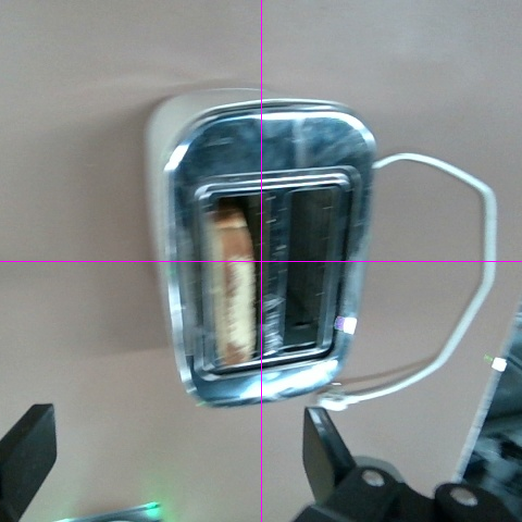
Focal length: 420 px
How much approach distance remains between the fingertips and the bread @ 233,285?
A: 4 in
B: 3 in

A

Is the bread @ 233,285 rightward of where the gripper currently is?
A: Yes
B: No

A

